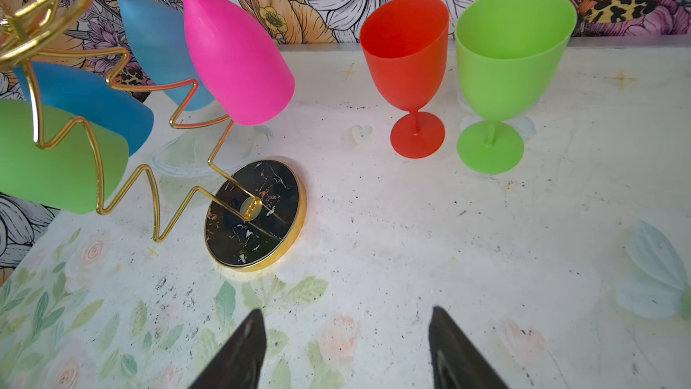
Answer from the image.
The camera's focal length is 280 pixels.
Quick one: fingertip distance to the white butterfly (inches)? Roughly is fine. Answer in JSON.
Answer: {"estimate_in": 13}
